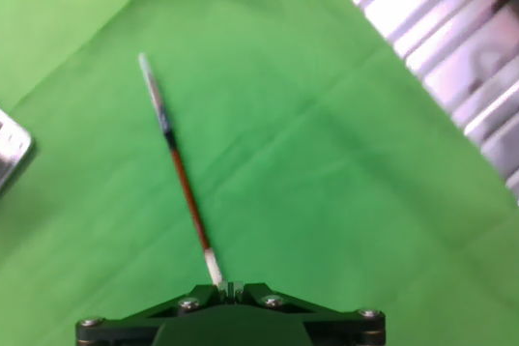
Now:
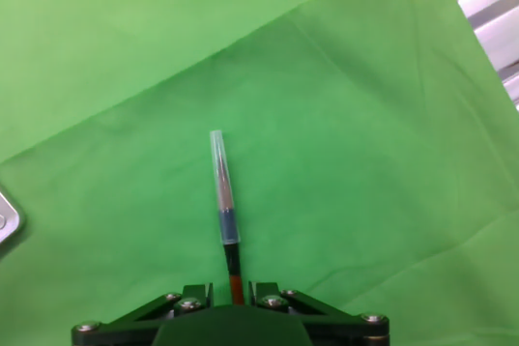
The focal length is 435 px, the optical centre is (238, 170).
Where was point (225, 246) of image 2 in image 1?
[163, 134]
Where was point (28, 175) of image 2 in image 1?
[30, 113]
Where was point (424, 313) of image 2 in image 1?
[309, 154]
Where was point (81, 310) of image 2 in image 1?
[82, 193]
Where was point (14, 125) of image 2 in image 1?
[14, 83]
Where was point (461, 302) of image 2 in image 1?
[333, 142]
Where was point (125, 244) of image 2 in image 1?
[100, 146]
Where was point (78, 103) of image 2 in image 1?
[51, 60]
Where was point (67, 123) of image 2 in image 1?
[46, 74]
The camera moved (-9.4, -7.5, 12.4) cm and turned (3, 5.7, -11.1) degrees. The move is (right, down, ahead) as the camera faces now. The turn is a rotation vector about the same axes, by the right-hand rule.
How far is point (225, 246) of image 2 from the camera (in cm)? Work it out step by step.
Match in image 1: (163, 134)
Lens distortion: small
Corrected for the turn = (163, 134) rotated by (-3, -5.7, 11.1) degrees = (125, 138)
Parallax in y = 138 − 246 = -108 px
Pixels from centre = 138 − 170 = -32 px
Depth = (focal length × move down − pixels from centre × move ahead) / parallax = (435 × (-7.5) − (-32) × 12.4) / (-108) = (-3262.5 − (-396.8)) / (-108) = -2865.7 / (-108) = 26.5 cm
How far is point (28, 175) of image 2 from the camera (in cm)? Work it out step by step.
Match in image 1: (30, 113)
Lens distortion: small
Corrected for the turn = (30, 113) rotated by (-3, -5.7, 11.1) degrees = (-10, 89)
Parallax in y = 89 − 175 = -86 px
Pixels from centre = 89 − 170 = -81 px
Depth = (focal length × move down − pixels from centre × move ahead) / parallax = (435 × (-7.5) − (-81) × 12.4) / (-86) = (-3262.5 − (-1004.4)) / (-86) = -2258.1 / (-86) = 26.3 cm
